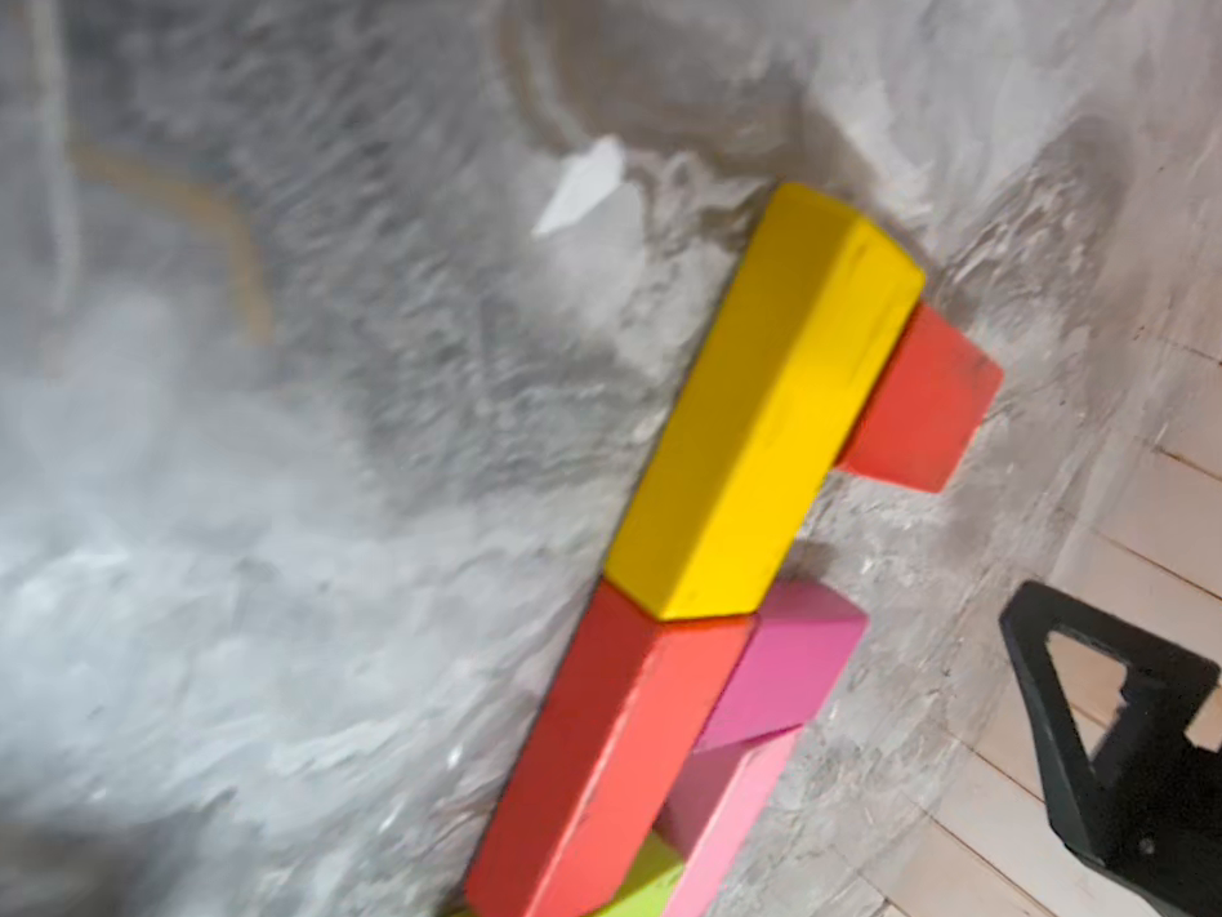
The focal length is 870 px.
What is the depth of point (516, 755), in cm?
14.2
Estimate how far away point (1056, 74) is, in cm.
16.7
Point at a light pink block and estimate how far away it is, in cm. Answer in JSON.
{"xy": [722, 789], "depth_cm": 18.6}
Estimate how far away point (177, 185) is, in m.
0.06
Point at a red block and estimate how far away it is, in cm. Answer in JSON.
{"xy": [645, 672], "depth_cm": 13.0}
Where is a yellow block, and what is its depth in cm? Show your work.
Location: (825, 290)
Edge pixels: (656, 617), (862, 215)
Size in pixels = sqrt((862 - 656)^2 + (617 - 215)^2) = 452 px
Real size: about 5.9 cm
Distance from the camera = focal length * real size / size in pixels = 870 * 5.9 / 452 = 11.4 cm
